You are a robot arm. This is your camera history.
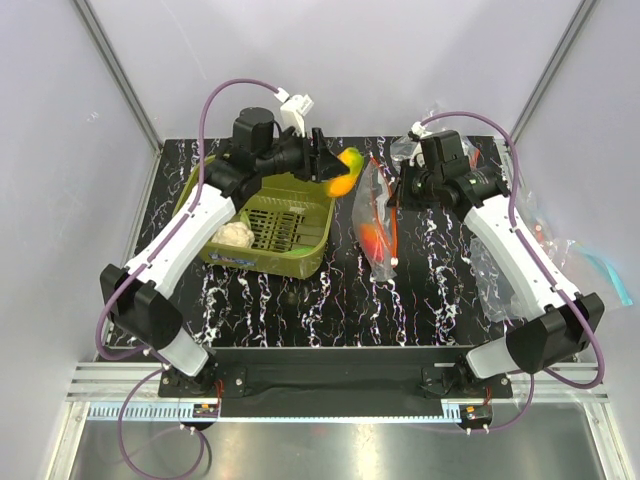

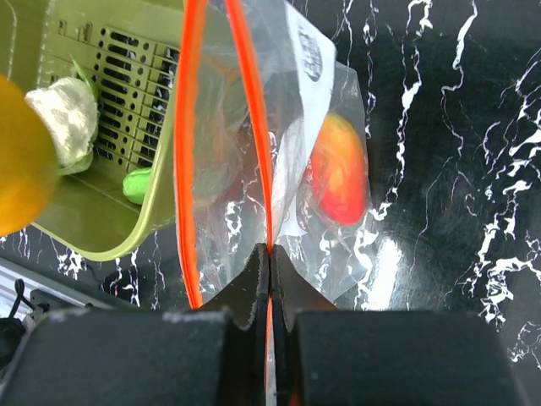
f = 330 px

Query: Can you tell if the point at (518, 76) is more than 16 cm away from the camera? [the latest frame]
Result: Yep
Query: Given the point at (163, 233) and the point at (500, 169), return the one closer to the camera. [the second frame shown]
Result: The point at (500, 169)
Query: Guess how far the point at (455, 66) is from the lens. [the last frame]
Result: 32.0 cm
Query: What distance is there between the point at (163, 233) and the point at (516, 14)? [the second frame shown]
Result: 47.2 cm
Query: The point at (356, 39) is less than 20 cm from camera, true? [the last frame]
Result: Nope
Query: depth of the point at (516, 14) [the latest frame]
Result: 29.7 cm
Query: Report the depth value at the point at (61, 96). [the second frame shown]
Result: 39.9 cm
